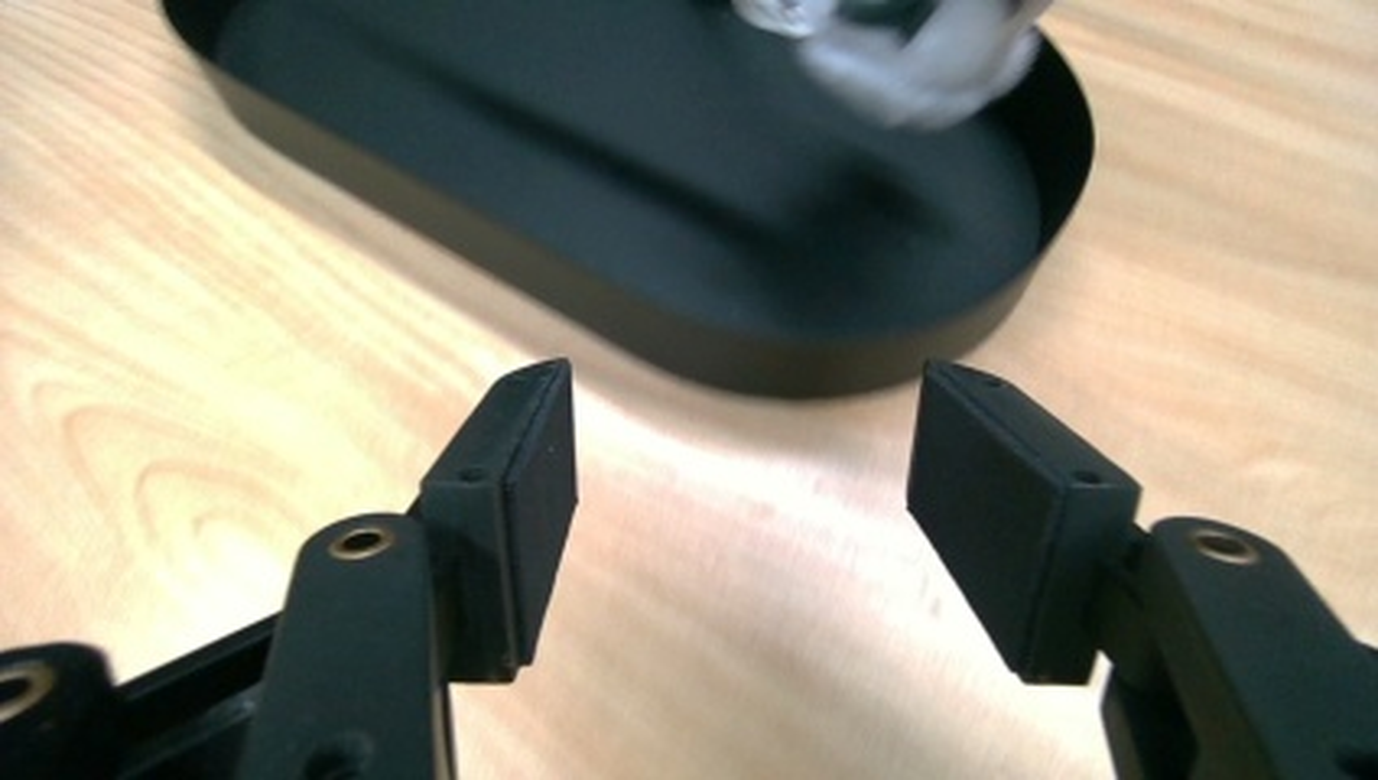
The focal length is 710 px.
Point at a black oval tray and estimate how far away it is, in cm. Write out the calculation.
Position in the image: (797, 248)
Edges: (261, 136), (1050, 239)
Apparent size = sqrt((1050 - 261)**2 + (239 - 136)**2) = 796 px
Real size ~ 23.7 cm
Depth = focal length * real size / apparent size = 710 * 23.7 / 796 = 21.1 cm
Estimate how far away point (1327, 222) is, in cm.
20.4
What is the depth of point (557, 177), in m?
0.213
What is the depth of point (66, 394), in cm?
18.1
